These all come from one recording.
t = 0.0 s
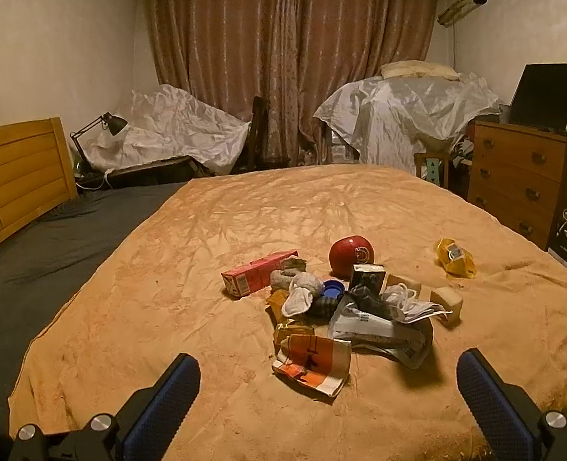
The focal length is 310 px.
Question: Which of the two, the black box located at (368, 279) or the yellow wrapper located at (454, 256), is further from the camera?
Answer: The yellow wrapper, by depth.

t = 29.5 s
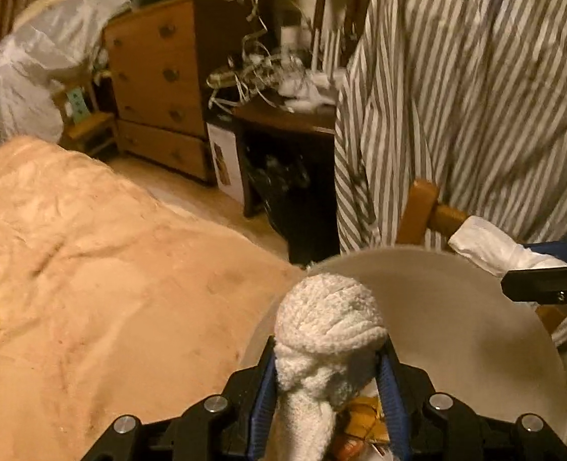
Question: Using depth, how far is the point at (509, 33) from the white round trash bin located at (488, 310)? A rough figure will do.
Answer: Approximately 56cm.

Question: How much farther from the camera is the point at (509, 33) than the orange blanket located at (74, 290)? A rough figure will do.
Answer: Roughly 13cm.

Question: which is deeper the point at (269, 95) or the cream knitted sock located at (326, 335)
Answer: Looks like the point at (269, 95).

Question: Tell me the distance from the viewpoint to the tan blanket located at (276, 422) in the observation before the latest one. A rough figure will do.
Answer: That's 26cm.

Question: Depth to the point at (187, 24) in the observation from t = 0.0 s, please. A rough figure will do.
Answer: Roughly 216cm.

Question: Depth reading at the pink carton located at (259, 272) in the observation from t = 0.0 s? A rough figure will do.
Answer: Roughly 49cm from the viewpoint.

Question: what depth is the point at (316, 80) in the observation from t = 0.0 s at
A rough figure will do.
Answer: The depth is 240cm.

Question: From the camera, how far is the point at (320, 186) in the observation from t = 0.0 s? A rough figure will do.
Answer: Its depth is about 112cm.

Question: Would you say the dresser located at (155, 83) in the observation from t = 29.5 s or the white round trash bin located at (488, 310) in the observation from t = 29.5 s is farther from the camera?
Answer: The dresser is more distant.

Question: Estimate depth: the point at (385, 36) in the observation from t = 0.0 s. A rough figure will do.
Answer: 230cm.

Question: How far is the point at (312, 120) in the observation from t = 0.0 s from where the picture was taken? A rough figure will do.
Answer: 248cm from the camera.

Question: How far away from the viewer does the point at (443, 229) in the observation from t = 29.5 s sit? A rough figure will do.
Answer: Around 36cm.

